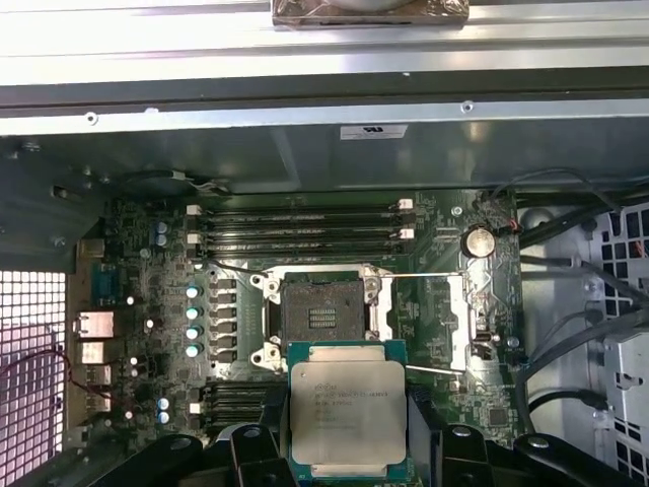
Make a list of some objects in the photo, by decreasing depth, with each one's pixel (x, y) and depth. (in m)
black cable: [548, 230], 0.297 m
black cable: [593, 317], 0.295 m
green computer motherboard: [206, 288], 0.291 m
black RAM slot: [368, 209], 0.290 m
black RAM slot: [343, 248], 0.290 m
black RAM slot: [352, 237], 0.289 m
black RAM slot: [369, 252], 0.288 m
black cable: [589, 398], 0.284 m
black RAM slot: [229, 386], 0.284 m
black cable: [604, 198], 0.272 m
black cable: [641, 189], 0.272 m
black cable: [624, 288], 0.266 m
black cable: [134, 177], 0.239 m
black cable: [639, 318], 0.214 m
metal CPU socket: [348, 405], 0.151 m

